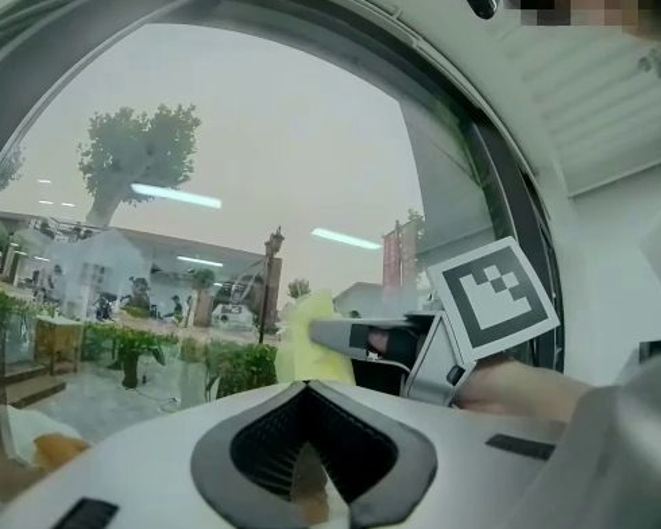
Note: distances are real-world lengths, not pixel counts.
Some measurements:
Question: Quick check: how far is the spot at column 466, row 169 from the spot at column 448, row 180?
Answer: ~25.1 centimeters

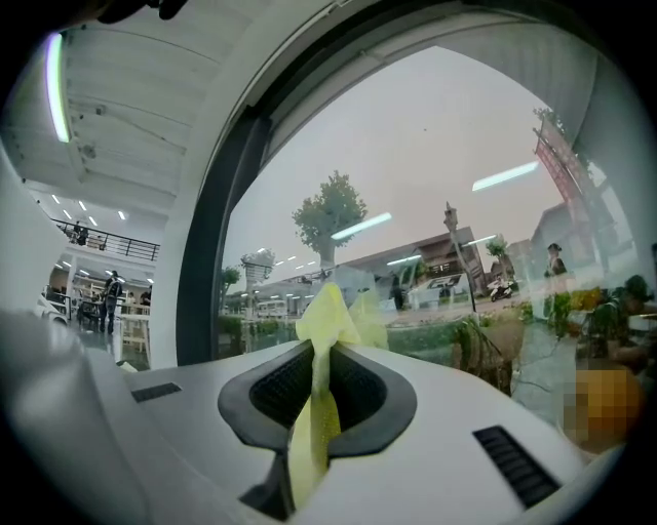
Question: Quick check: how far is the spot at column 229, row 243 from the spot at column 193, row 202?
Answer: ~124.3 centimeters

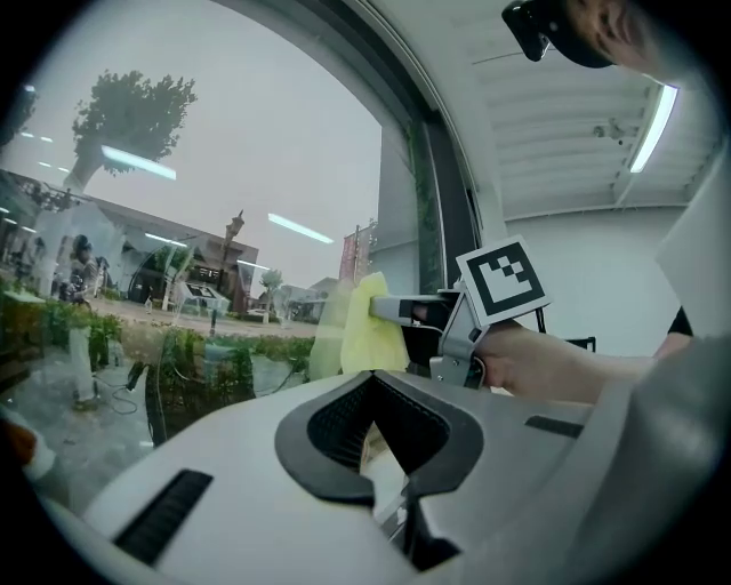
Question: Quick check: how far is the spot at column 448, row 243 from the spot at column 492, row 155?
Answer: ~139.7 centimeters

